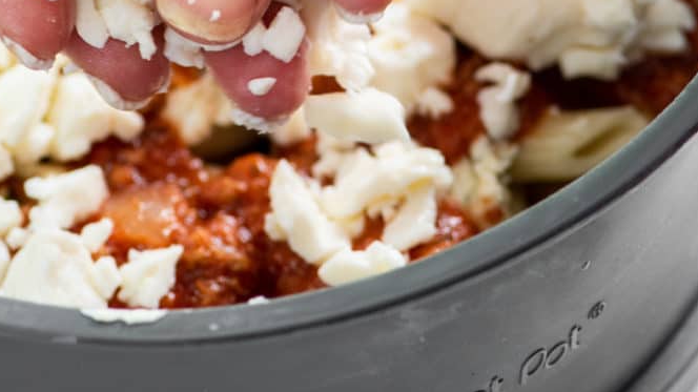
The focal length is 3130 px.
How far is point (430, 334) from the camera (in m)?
0.416
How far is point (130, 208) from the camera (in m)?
0.466
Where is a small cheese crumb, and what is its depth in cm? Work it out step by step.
Pixel: (356, 117)
Endpoints: (305, 109), (404, 122)
Apparent span = sqrt((404 - 305)^2 + (122 - 109)^2) = 100 px
True span: about 1.5 cm
Distance from the camera = focal length * true span / apparent span = 3130 * 1.5 / 100 = 47.0 cm
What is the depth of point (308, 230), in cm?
45.6
